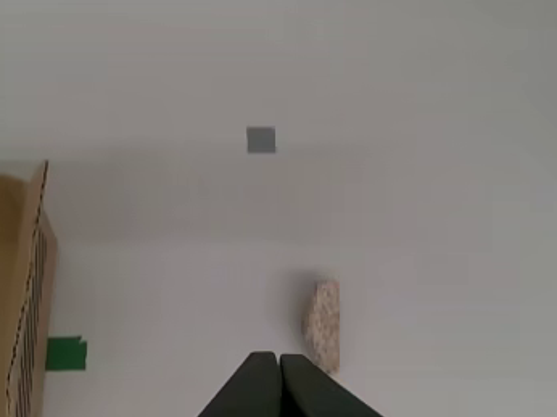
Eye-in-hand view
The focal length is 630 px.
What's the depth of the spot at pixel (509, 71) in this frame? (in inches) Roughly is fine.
24in

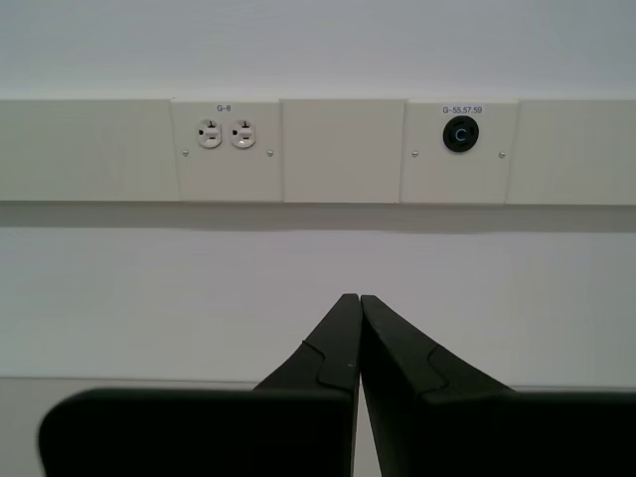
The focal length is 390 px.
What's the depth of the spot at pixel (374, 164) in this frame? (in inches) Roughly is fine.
18in

